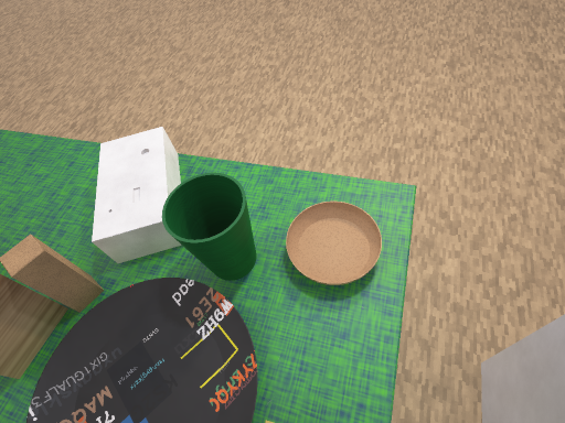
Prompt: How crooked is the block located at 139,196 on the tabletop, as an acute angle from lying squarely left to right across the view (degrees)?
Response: 75 deg.

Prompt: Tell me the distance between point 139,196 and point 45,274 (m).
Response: 0.128 m.

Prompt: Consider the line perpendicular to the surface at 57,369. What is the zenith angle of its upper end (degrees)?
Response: 26 deg.

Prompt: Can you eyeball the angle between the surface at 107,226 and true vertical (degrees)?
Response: 90 deg.

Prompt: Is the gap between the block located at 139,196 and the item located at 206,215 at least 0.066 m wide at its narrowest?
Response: No.

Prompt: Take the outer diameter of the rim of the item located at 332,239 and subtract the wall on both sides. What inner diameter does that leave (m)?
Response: 0.104 m.

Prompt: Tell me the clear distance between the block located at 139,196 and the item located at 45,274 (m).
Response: 0.031 m.

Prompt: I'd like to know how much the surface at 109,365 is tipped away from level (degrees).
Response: 0 deg.

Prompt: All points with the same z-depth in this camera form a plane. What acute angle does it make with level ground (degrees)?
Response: 35 deg.

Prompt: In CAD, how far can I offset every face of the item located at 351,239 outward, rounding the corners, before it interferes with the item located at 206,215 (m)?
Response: 0.036 m.

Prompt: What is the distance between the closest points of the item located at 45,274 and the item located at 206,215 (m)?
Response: 0.120 m.

